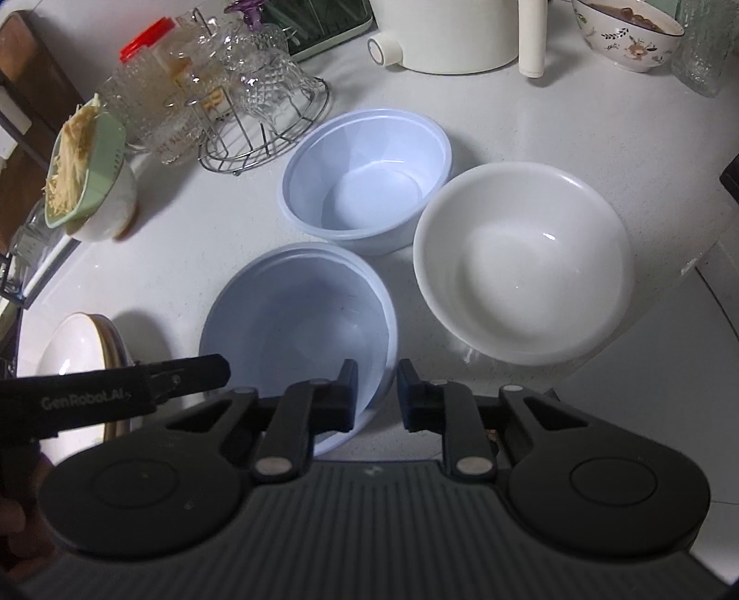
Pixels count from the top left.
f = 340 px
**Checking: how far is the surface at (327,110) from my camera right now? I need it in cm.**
32.0 cm

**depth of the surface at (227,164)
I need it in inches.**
12.8 in

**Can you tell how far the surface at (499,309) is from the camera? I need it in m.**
0.192 m

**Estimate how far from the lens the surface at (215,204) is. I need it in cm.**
30.1 cm

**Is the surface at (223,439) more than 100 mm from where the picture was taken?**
no

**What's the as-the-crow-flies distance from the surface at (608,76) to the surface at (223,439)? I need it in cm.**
43.4 cm

